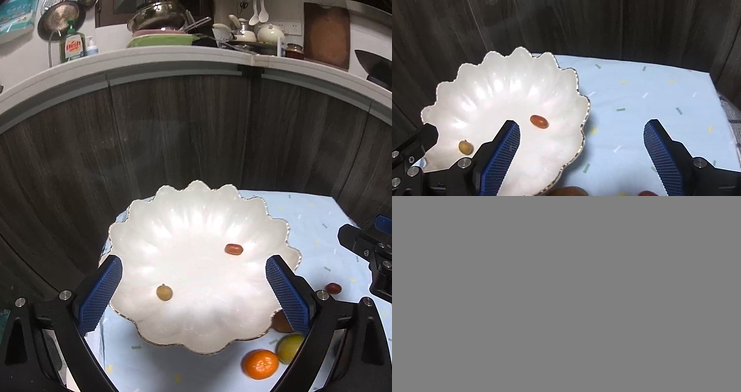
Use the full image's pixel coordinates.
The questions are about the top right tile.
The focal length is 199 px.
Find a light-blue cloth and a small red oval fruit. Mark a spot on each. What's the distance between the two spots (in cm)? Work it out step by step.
Light-blue cloth: pixel (659, 105), depth ≈ 32.4 cm
Small red oval fruit: pixel (539, 121), depth ≈ 30.8 cm
Gap in the image plane ≈ 20.5 cm
Depth gap = 32.4 - 30.8 = 1.6 cm
Straight-line distance = √(gap in the image plane² + depth gap²) = √(20.5² + 1.6²) = 20.6 cm
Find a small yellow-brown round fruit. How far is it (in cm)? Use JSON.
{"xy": [465, 146], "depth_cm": 26.5}
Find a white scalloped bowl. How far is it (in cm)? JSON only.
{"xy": [502, 85], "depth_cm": 36.2}
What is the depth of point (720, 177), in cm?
5.4
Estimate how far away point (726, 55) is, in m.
0.33
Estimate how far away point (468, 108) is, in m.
0.33
